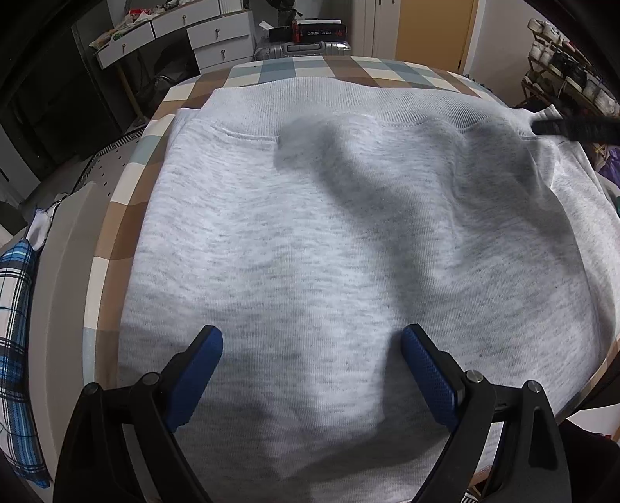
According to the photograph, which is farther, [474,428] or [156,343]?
[156,343]

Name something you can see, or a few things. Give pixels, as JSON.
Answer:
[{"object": "large light grey sweatshirt", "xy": [303, 231]}, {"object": "blue plaid cloth", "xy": [13, 309]}, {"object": "silver suitcase", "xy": [306, 50]}]

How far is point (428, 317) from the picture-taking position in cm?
11.1

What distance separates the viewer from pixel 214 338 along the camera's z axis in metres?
0.097

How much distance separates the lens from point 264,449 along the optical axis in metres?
0.080

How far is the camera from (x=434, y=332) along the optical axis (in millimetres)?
107

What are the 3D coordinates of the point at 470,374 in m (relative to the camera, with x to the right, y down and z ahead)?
(0.059, 0.045, 0.065)

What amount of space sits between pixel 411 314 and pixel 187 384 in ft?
0.356

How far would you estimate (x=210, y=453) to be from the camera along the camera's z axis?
0.246 ft

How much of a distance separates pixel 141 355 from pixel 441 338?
15.6 centimetres

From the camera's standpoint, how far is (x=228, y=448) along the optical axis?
0.255 feet

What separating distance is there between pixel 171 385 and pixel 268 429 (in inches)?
2.00

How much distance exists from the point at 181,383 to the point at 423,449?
4.44 inches

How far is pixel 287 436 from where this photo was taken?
0.084 meters

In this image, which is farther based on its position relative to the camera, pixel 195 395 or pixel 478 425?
pixel 195 395

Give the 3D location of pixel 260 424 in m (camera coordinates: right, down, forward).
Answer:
(-0.023, 0.078, 0.086)

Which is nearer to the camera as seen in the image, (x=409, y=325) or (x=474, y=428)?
(x=474, y=428)

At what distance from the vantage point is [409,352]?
97 mm
